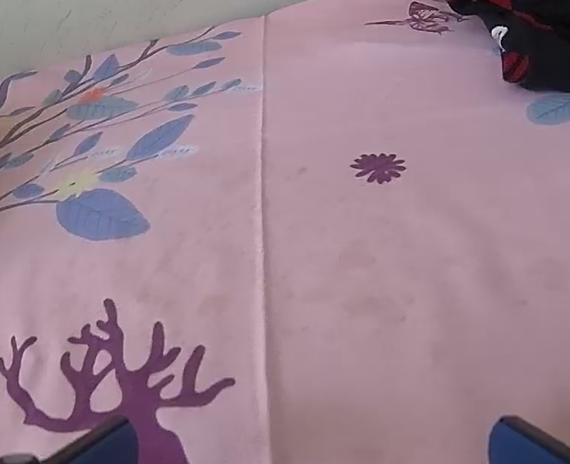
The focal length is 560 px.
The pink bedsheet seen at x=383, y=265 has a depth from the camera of 22.2 centimeters.
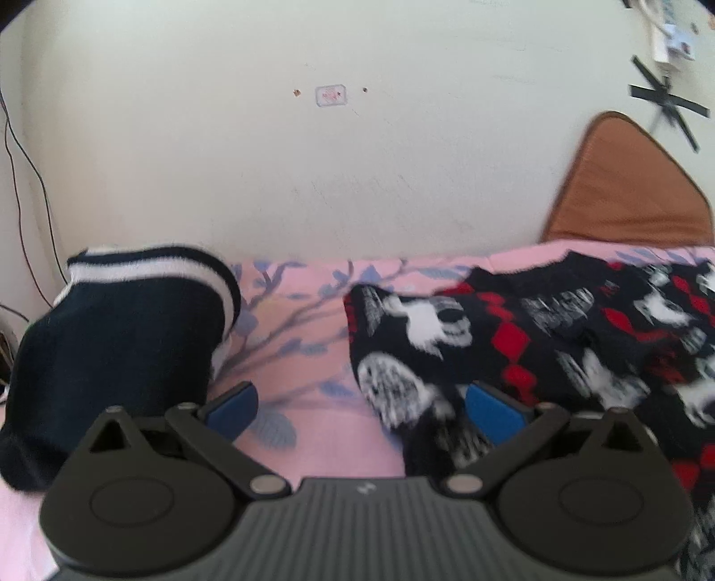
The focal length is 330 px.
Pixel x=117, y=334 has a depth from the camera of 15.4 centimeters.
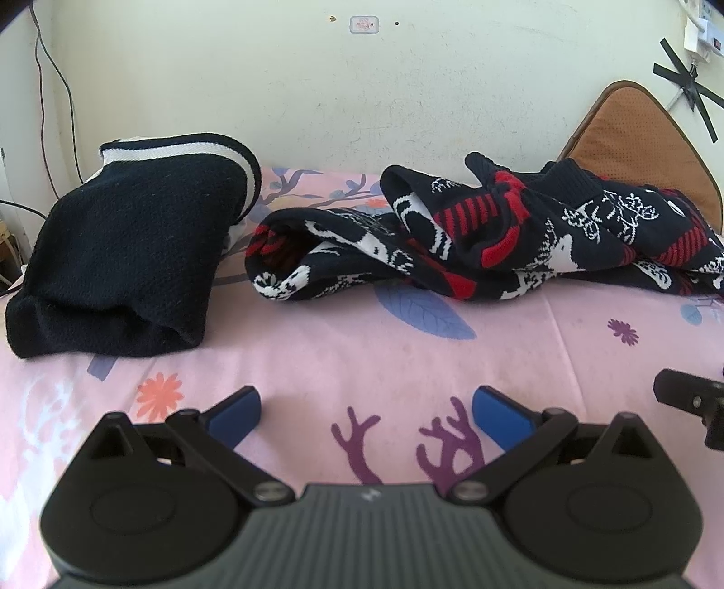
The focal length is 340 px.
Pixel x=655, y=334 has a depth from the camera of 16.6 centimeters.
